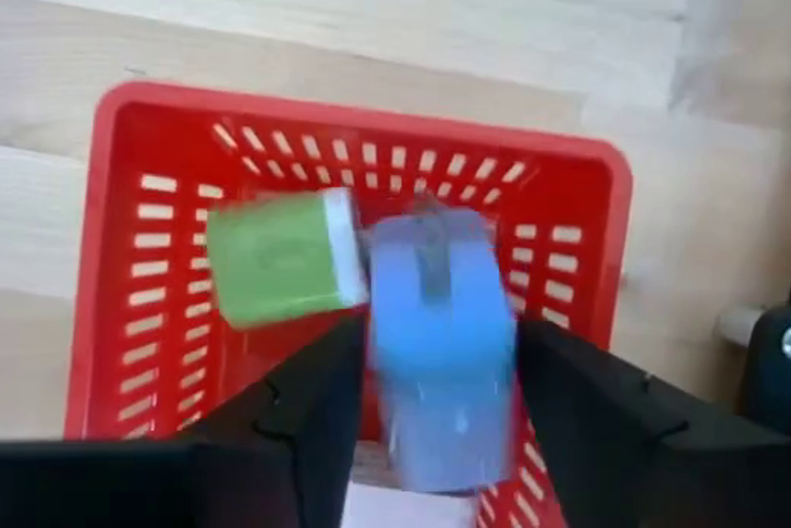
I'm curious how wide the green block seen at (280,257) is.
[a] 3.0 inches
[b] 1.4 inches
[b] 1.4 inches
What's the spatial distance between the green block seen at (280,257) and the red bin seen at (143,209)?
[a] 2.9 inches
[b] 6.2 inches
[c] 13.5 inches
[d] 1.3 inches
[d] 1.3 inches
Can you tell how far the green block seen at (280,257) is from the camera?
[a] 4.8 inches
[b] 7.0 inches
[a] 4.8 inches
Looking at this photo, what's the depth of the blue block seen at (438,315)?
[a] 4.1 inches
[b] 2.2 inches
[a] 4.1 inches
